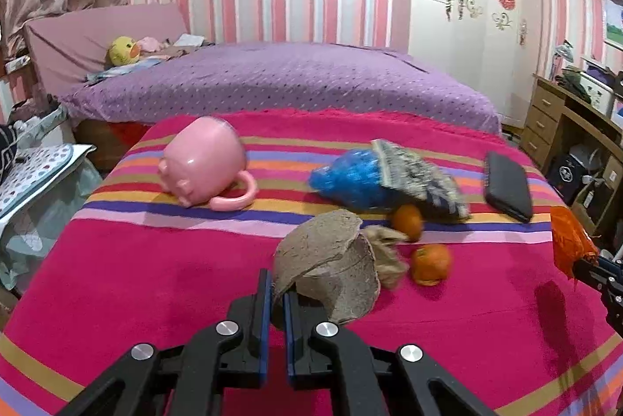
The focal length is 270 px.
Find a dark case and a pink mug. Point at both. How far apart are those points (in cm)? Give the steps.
Dark case: at (507, 190), depth ≈ 26.3 cm
Pink mug: at (206, 156), depth ≈ 24.0 cm
Difference in the image plane ≈ 37.1 cm
Depth difference = 26.3 − 24.0 = 2.3 cm
Straight-line distance = √(difference in the image plane² + depth difference²) = √(37.1² + 2.3²) = 37.2 cm
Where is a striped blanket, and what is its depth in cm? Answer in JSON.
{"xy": [140, 268], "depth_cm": 20.3}
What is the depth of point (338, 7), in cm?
211.6
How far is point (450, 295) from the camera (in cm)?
17.9
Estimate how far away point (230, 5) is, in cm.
220.6
